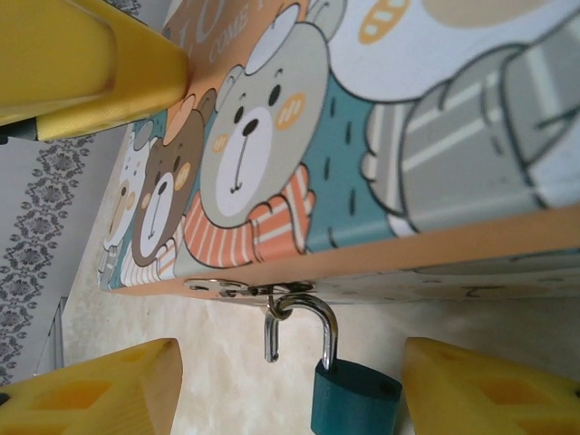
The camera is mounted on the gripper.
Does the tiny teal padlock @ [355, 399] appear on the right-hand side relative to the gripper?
yes
